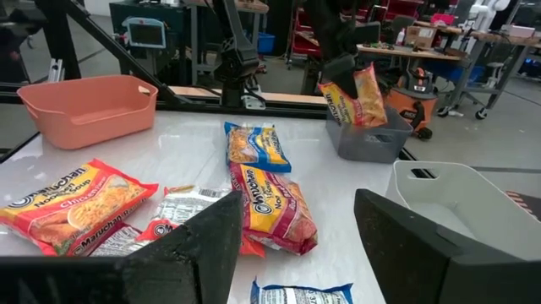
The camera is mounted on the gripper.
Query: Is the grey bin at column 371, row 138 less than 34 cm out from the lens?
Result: No.
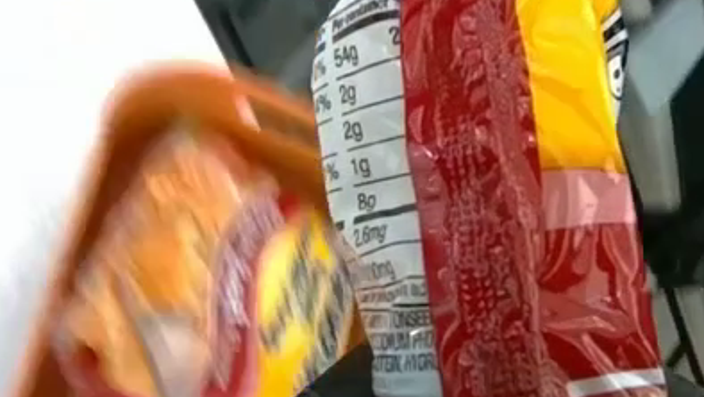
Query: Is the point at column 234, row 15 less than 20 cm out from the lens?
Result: No.
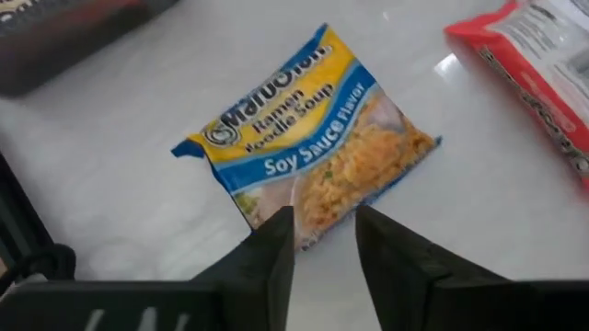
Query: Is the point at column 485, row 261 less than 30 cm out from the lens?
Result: Yes.
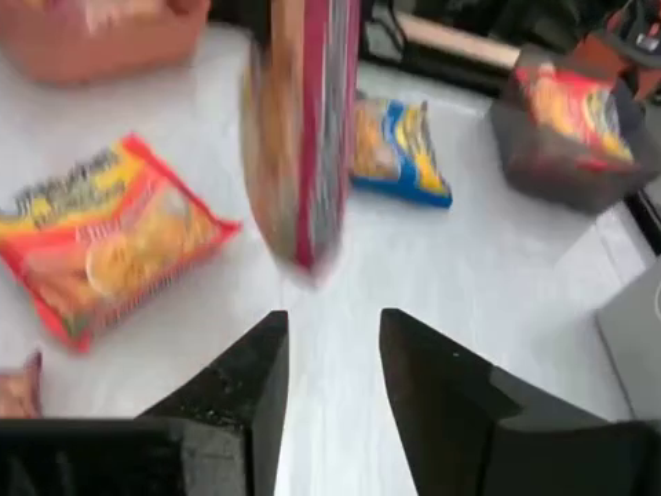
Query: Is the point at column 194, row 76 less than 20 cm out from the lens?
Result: No.
